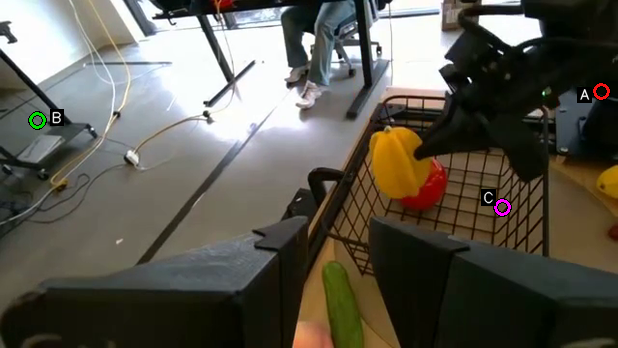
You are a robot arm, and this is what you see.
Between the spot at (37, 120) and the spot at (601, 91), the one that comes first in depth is the spot at (601, 91).
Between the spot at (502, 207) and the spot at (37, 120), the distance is 427 centimetres.
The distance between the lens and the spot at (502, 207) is 47 centimetres.
